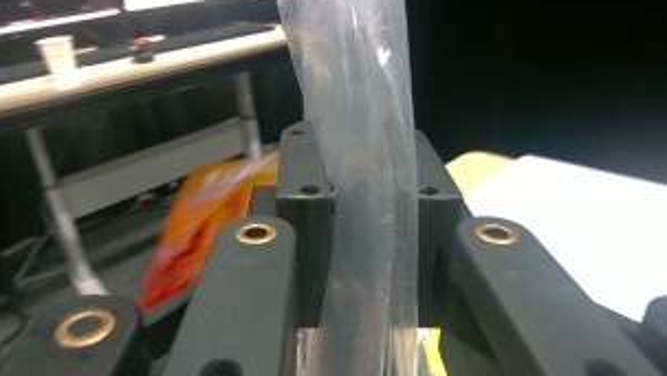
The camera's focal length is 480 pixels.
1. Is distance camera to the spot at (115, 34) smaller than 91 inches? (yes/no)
Yes
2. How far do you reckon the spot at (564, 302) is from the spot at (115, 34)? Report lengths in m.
1.633 meters
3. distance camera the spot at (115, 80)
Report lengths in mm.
1009 millimeters
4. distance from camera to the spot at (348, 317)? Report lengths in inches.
3.7 inches
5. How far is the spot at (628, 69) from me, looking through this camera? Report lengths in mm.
785 millimeters
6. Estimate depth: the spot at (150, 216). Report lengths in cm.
199.8 centimeters
